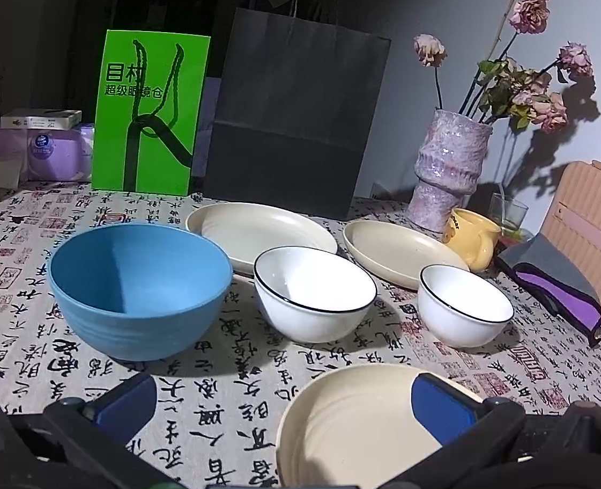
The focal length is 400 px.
The spot at [63, 21] and the blue bowl located at [139, 291] are 3.316 m apart.
Looking at the spot at [365, 309] and the spot at [63, 21], what sits nearer the lens is the spot at [365, 309].
The distance between the lens and the blue bowl located at [139, 291] is 0.363 m.
The spot at [349, 258] and the spot at [530, 81] are 0.534 m apart.
